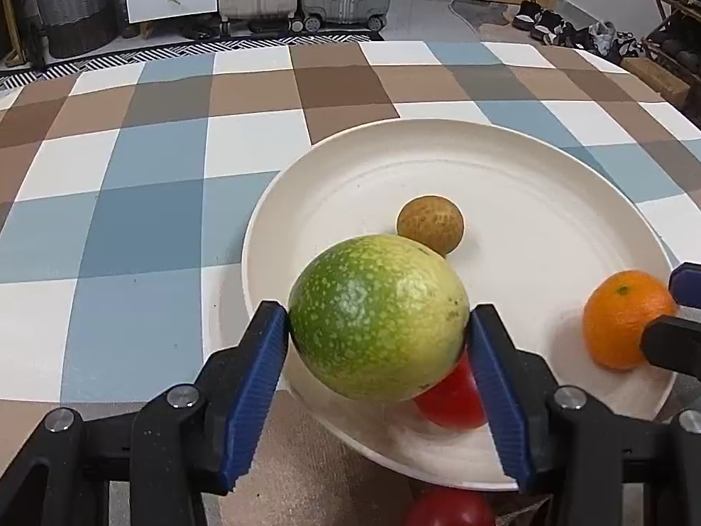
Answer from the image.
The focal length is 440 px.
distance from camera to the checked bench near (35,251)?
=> approximately 20.7 cm
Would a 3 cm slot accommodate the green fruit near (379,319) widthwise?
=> no
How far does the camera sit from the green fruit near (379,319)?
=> approximately 11.0 cm
